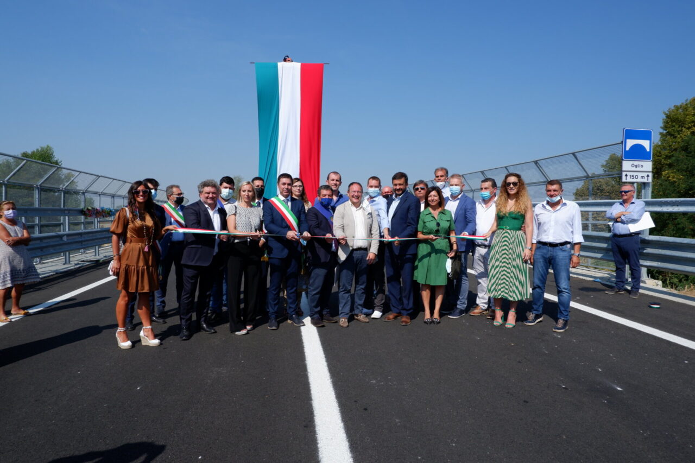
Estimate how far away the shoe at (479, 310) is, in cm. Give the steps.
Edge pixels: (468, 313), (488, 309)
Real size across the view ≈ 27.2 cm
Size in pixels = sqrt((488 - 468)^2 + (313 - 309)^2) = 20 px
Focal length ≈ 440 px
Depth = focal length * real size / size in pixels = 440 * 27.2 / 20 = 598.4 cm
